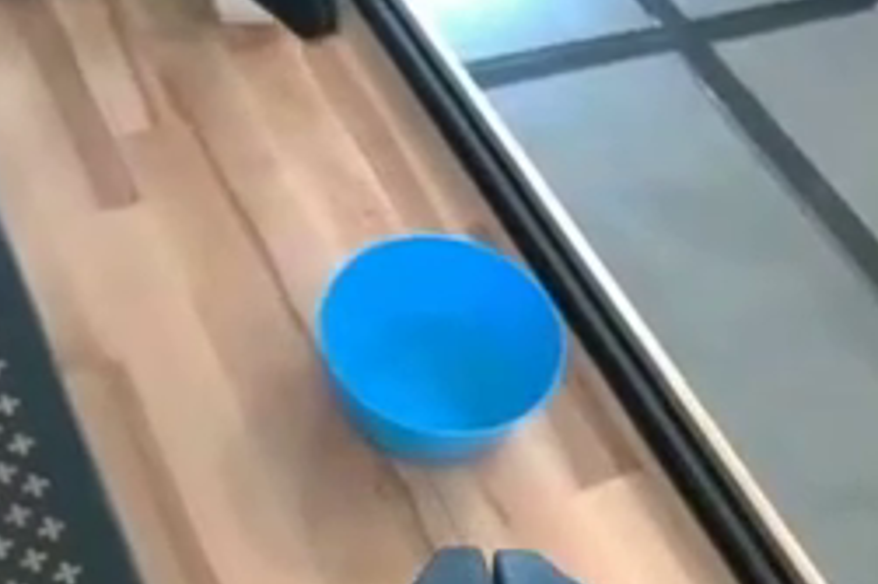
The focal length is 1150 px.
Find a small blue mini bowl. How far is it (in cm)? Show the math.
Location: (439, 347)
Edges: (369, 246), (507, 431)
Size in pixels = sqrt((507 - 369)**2 + (431 - 246)**2) = 231 px
Physical size ~ 11.5 cm
Distance from the camera = focal length * physical size / size in pixels = 1150 * 11.5 / 231 = 57.3 cm
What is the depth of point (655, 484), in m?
0.57
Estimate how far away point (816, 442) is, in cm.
168.8
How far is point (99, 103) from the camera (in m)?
0.66
